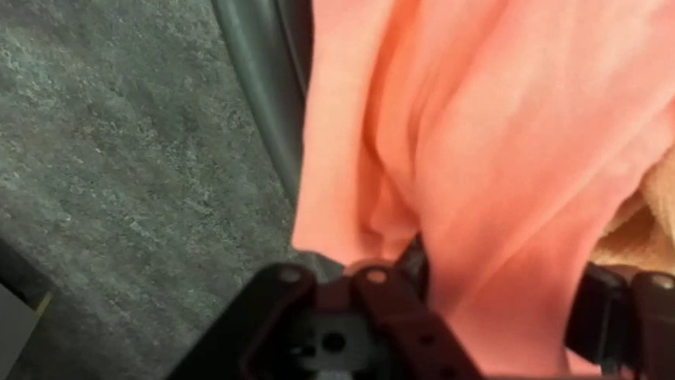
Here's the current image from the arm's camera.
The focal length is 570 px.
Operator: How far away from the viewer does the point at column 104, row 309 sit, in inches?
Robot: Roughly 71.6 inches
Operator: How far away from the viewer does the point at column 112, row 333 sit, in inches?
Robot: Roughly 74.5 inches
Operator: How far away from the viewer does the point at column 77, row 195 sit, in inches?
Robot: Roughly 60.4 inches
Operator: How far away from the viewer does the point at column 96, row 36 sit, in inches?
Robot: Roughly 49.0 inches
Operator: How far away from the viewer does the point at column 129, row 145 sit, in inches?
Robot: Roughly 56.1 inches
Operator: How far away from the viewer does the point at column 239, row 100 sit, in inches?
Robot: Roughly 52.3 inches
